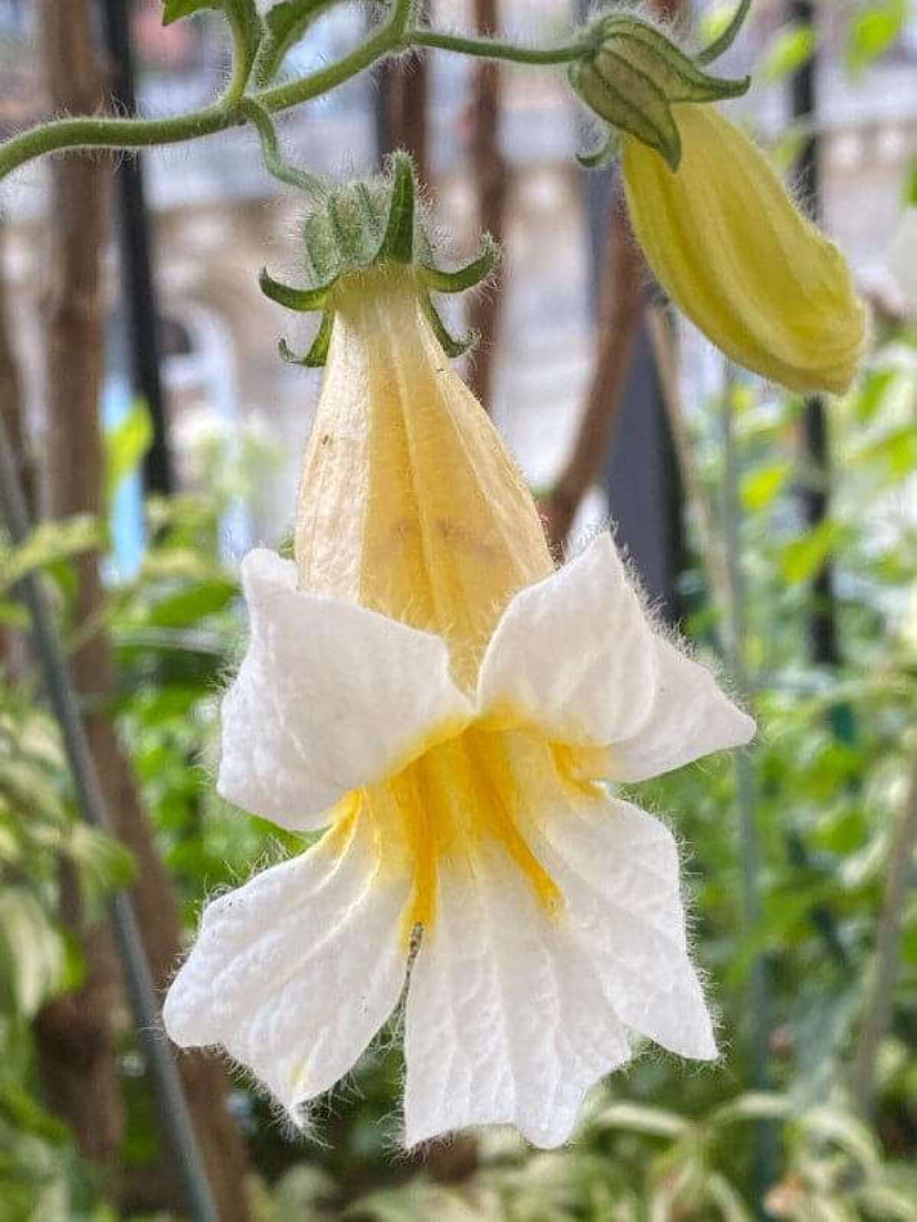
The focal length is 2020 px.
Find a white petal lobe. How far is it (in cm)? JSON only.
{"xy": [503, 1014], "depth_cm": 12.5}
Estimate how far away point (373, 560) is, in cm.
12.9
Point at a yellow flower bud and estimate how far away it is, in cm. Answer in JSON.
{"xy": [744, 256], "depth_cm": 15.6}
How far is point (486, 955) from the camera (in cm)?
12.7
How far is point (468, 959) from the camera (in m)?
0.13
